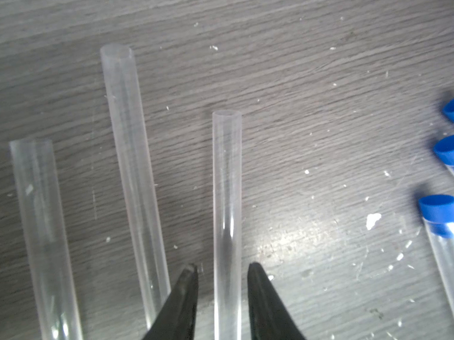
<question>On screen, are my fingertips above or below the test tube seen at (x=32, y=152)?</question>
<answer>Below</answer>
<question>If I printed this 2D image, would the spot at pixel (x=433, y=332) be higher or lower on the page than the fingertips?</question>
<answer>Lower</answer>
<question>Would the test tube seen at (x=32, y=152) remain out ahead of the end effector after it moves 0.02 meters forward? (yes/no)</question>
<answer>Yes</answer>
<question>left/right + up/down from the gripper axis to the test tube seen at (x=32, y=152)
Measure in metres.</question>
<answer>Left by 0.094 meters; up by 0.047 meters</answer>
